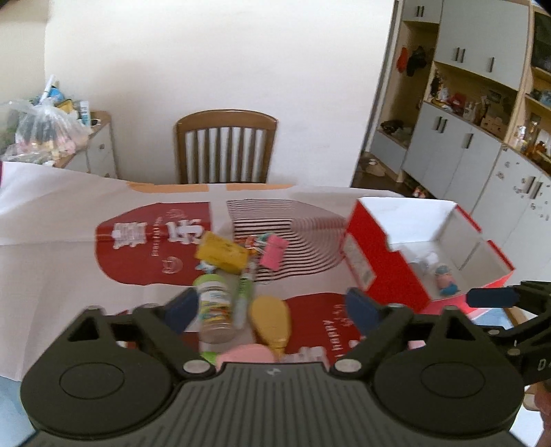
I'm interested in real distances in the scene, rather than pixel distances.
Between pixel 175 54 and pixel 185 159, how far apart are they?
47.6 centimetres

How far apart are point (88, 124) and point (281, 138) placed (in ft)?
2.874

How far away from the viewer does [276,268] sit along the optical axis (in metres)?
0.390

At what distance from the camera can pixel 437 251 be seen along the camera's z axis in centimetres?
48.8

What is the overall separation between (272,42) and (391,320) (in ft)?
3.806

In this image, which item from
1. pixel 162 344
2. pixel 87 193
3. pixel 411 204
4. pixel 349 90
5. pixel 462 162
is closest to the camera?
pixel 162 344

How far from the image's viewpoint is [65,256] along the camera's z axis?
0.338 m

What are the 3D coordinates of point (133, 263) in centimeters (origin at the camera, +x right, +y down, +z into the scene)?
(-21.8, 5.3, 36.0)

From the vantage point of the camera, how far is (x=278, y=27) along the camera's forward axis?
849 mm

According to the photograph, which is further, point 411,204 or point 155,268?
point 411,204

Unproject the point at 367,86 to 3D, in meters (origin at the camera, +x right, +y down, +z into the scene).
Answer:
(0.481, -0.728, 1.105)

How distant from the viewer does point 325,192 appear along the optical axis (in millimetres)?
612

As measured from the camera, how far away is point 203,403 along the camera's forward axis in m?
0.046

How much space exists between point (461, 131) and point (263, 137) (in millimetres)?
1790

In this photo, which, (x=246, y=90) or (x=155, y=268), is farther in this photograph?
(x=246, y=90)

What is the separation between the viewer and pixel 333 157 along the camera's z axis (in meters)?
1.342

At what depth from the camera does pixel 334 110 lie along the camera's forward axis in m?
1.166

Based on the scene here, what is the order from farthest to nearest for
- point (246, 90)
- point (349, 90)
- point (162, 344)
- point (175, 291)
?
point (349, 90) > point (246, 90) > point (175, 291) > point (162, 344)

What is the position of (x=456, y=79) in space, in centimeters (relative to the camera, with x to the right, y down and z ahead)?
(184.1, -150.6, 176.2)

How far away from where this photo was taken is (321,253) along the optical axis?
17.23 inches

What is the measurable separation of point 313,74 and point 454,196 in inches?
66.57

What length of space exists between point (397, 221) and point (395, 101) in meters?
2.894

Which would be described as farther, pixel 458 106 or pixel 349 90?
pixel 458 106
